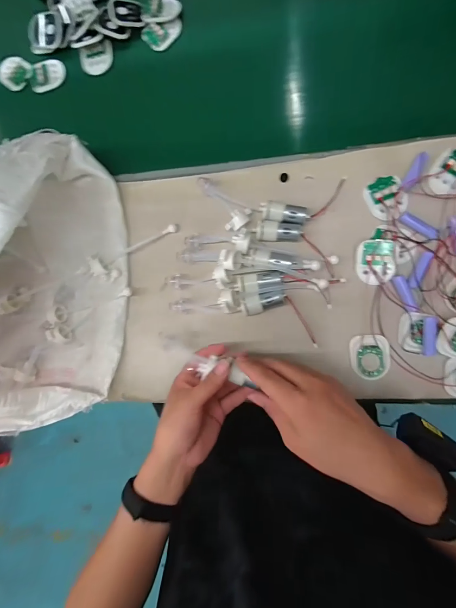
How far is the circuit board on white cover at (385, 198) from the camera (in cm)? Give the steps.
Endpoints: (376, 178), (395, 216)
Real size ≈ 5.5 cm
Size in pixels = √((395 − 376)² + (216 − 178)²) = 42 px
Focal length ≈ 310 px
Distance from the camera = focal length × real size / size in pixels = 310 × 5.5 / 42 = 40.6 cm
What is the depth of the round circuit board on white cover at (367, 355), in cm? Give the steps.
Endpoints: (370, 334), (370, 380)
Real size ≈ 5.9 cm
Size in pixels = 380 − 334 = 46 px
Distance from the camera = focal length × real size / size in pixels = 310 × 5.9 / 46 = 39.8 cm
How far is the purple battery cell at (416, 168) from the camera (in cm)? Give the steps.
Endpoints: (426, 152), (405, 189)
Real size ≈ 5.3 cm
Size in pixels = √((426 − 405)² + (189 − 152)²) = 43 px
Distance from the camera = focal length × real size / size in pixels = 310 × 5.3 / 43 = 38.2 cm
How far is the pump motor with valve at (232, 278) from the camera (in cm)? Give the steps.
Endpoints: (169, 278), (283, 280)
Real size ≈ 15.7 cm
Size in pixels = √((283 − 169)² + (280 − 278)²) = 114 px
Distance from the camera = focal length × real size / size in pixels = 310 × 15.7 / 114 = 42.7 cm
